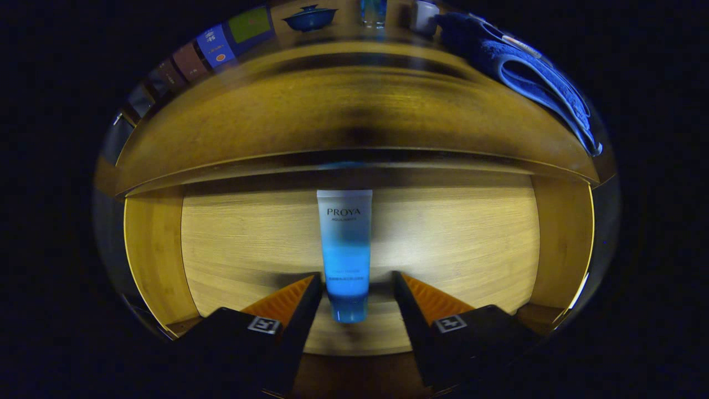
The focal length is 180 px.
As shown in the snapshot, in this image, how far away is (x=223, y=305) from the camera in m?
0.127

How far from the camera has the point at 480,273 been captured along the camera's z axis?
0.424 ft

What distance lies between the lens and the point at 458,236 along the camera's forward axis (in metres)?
0.129

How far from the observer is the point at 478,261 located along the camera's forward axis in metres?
0.129

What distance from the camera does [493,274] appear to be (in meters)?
0.129

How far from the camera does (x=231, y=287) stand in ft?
0.421

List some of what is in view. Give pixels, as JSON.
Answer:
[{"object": "drawer", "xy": [155, 249]}, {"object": "bench", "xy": [354, 105]}]

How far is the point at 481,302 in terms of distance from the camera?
12.7cm

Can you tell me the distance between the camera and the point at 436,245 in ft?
0.423
